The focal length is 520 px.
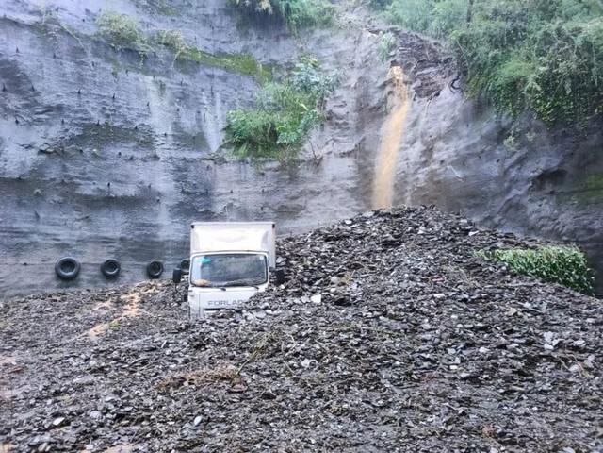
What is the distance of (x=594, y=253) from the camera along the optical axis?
10.7 m

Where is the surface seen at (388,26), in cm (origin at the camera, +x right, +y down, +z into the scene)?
(320, -731, 1911)

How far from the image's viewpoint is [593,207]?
10953 mm

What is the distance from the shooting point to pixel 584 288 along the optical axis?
33.6ft

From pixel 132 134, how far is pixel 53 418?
38.6ft

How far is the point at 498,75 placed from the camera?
13.2 meters

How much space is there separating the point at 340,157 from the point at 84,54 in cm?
865

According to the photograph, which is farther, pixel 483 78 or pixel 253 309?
pixel 483 78

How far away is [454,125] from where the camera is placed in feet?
47.8

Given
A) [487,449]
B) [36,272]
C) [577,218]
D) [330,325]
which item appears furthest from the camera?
[36,272]

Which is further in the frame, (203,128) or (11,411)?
(203,128)

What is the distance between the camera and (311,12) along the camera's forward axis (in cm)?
2000

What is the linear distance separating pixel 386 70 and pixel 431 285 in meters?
10.8

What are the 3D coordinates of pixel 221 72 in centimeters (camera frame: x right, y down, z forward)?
(-281, -544, 1839)

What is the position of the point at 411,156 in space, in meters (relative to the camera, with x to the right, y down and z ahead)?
(3.25, -2.08, 15.41)

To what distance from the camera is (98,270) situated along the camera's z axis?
14.0m

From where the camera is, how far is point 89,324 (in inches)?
412

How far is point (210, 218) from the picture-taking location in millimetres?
15727

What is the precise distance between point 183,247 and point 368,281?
7.31 metres

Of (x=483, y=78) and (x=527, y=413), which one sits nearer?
(x=527, y=413)

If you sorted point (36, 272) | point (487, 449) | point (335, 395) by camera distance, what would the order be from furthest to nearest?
point (36, 272)
point (335, 395)
point (487, 449)

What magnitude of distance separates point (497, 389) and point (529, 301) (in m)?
2.96

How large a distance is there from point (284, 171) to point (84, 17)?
27.0 feet
